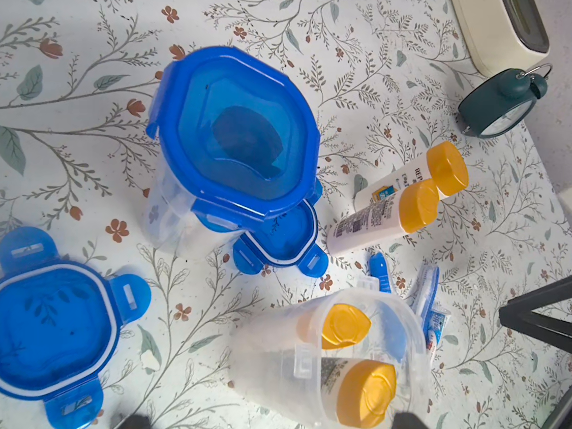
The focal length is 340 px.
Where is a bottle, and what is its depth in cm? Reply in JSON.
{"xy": [407, 211], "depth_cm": 26.3}
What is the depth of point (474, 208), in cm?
48.1
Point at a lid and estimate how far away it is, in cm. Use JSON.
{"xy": [234, 124], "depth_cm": 17.8}
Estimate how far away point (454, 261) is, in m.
0.43
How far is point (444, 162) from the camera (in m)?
0.29
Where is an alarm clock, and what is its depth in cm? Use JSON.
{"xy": [494, 107], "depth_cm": 48.4}
